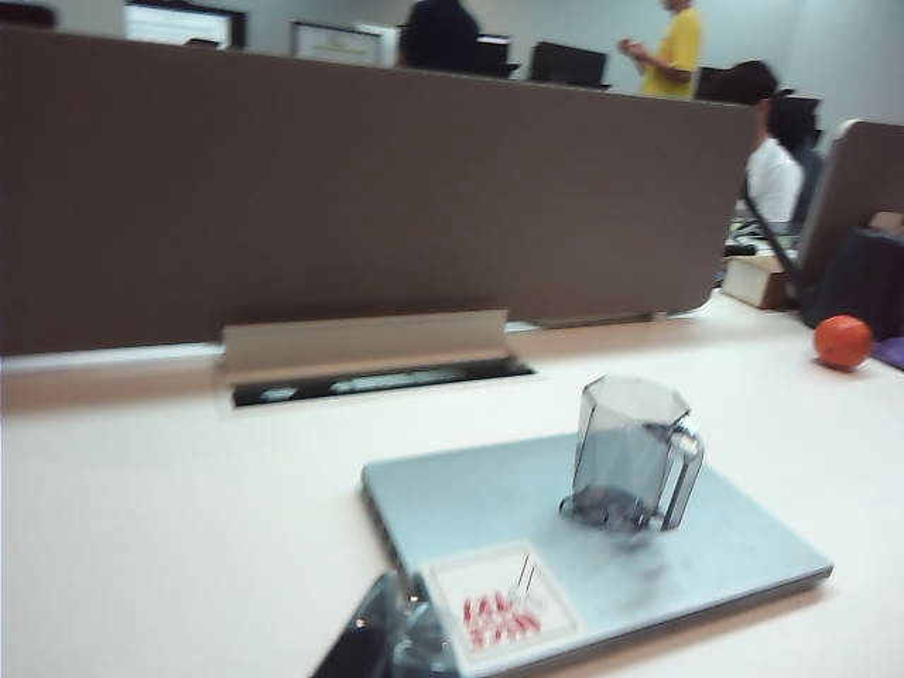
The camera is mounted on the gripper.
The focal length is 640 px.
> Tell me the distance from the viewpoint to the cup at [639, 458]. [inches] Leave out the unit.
19.0
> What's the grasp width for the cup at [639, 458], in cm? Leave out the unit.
9.2
